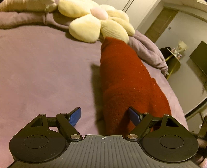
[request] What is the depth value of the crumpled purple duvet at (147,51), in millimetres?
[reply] 596
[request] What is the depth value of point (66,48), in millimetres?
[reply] 331
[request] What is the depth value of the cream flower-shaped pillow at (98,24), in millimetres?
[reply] 446
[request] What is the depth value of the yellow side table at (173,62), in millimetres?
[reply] 1773
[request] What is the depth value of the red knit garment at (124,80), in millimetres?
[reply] 183
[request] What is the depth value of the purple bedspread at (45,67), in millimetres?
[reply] 230
